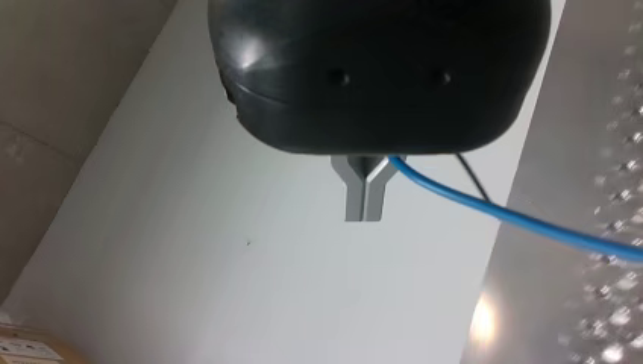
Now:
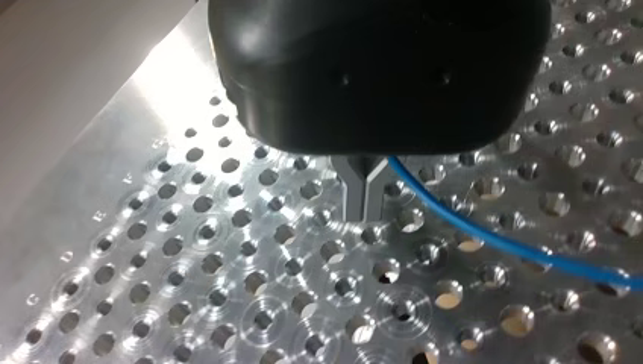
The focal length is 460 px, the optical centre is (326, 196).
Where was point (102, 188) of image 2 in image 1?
out of view
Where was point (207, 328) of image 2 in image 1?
out of view
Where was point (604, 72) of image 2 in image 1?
out of view
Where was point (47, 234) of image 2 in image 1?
out of view
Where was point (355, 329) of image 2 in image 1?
out of view
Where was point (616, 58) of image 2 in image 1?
out of view
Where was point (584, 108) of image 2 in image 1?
out of view
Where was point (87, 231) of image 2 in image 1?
out of view
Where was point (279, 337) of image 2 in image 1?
out of view
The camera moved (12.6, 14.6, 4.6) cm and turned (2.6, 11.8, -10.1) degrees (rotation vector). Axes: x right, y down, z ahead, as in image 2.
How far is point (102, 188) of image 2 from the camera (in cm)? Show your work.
Same point in image 1: out of view, so can't triangulate
Depth by eye ~ 20.4 cm
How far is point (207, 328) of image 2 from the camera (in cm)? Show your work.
Same point in image 1: out of view, so can't triangulate
Depth by eye ~ 15.4 cm
